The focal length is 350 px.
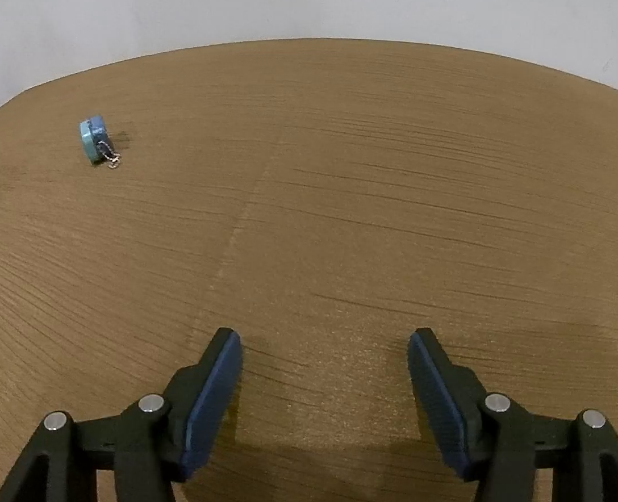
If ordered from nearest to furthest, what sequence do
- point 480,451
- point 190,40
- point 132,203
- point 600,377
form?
point 480,451 → point 600,377 → point 132,203 → point 190,40

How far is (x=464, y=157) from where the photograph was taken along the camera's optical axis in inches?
8.03

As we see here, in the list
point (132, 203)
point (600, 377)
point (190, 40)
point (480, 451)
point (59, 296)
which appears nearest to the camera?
point (480, 451)

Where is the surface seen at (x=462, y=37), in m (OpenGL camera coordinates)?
(0.184, 0.254, -0.333)

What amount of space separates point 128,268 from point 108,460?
132 mm

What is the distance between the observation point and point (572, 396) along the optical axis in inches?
4.34

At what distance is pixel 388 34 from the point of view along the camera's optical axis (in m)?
0.358

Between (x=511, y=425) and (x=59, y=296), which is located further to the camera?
(x=59, y=296)

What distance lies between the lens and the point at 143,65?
41.2cm

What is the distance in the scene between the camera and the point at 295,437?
123 millimetres

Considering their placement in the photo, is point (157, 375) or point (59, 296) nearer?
point (157, 375)

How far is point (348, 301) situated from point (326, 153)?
0.107 metres

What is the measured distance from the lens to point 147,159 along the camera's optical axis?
243mm

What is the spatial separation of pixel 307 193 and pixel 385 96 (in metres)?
0.127

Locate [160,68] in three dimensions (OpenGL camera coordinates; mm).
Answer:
(-196, 231, -378)

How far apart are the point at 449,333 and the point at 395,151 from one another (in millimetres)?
125

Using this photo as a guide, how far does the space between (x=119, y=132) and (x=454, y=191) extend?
0.291 meters

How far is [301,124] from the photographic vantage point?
24.4 cm

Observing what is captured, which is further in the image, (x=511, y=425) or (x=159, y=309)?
(x=159, y=309)

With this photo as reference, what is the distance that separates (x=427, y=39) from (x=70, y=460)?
1.531 feet

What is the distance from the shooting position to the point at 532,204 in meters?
0.175

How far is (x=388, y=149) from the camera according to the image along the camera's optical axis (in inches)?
8.50

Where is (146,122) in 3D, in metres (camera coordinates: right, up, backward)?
(-0.153, 0.116, -0.283)
